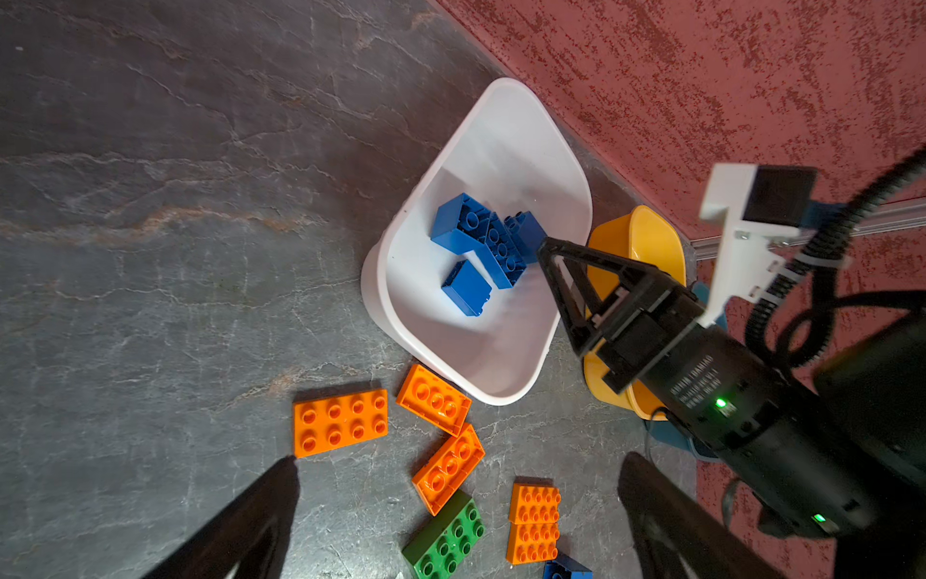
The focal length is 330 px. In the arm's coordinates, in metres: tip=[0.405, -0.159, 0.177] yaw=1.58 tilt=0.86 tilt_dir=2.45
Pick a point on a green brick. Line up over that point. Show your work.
Green brick: at (445, 541)
Going straight down, the gripper lands at: (315, 400)
Error right in the image ≈ 0.098 m
Error up in the image ≈ -0.108 m
Image right, in the arm's axes = (cos(yaw), sin(yaw)) = (cos(1.58), sin(1.58)) = (-0.009, 1.000)
Image up, in the arm's axes = (-sin(yaw), cos(yaw)) = (-1.000, -0.009)
Move = error right * image right + error up * image up = 0.098 * (-0.009, 1.000) + (-0.108) * (-1.000, -0.009) = (0.107, 0.099) m
Target = tip + move = (0.405, -0.159) + (0.107, 0.099) = (0.512, -0.060) m
Length of the move = sqrt(0.107^2 + 0.099^2) = 0.146 m
Lined up to begin with (within 0.02 m)? 0.146 >= 0.02, so no
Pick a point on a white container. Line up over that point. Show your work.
White container: at (506, 159)
Going straight down, the gripper lands at: (315, 400)
Error right in the image ≈ 0.181 m
Error up in the image ≈ 0.215 m
Image right, in the arm's axes = (cos(yaw), sin(yaw)) = (cos(1.58), sin(1.58)) = (-0.009, 1.000)
Image up, in the arm's axes = (-sin(yaw), cos(yaw)) = (-1.000, -0.009)
Move = error right * image right + error up * image up = 0.181 * (-0.009, 1.000) + 0.215 * (-1.000, -0.009) = (-0.217, 0.179) m
Target = tip + move = (0.405, -0.159) + (-0.217, 0.179) = (0.188, 0.020) m
Length of the move = sqrt((-0.217)^2 + 0.179^2) = 0.281 m
Lined up to begin with (within 0.02 m)? 0.281 >= 0.02, so no
